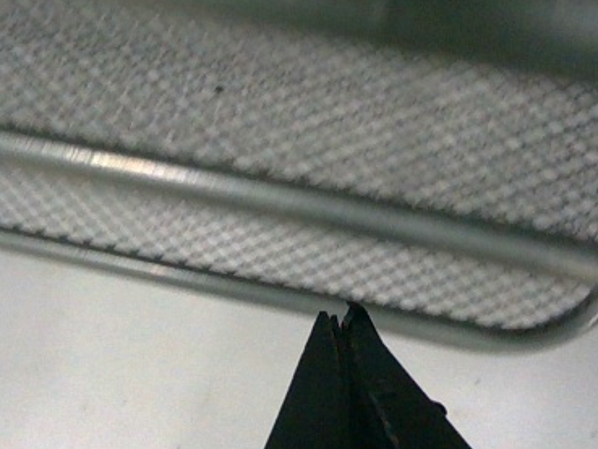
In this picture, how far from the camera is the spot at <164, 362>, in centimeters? 19.1cm
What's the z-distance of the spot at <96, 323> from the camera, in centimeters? 19.2cm
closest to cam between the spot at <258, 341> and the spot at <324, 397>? the spot at <324, 397>
